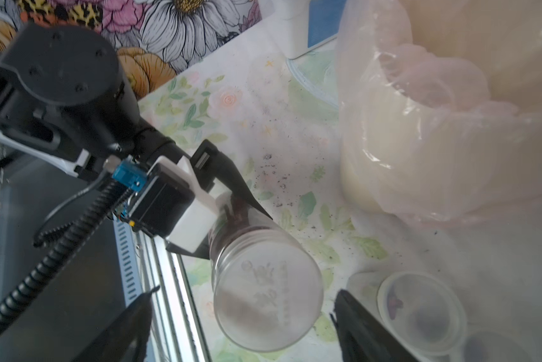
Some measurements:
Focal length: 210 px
<question>Quick one: fingertip distance to the lid seen at (269, 285)?</question>
<answer>approx 2.3 cm</answer>
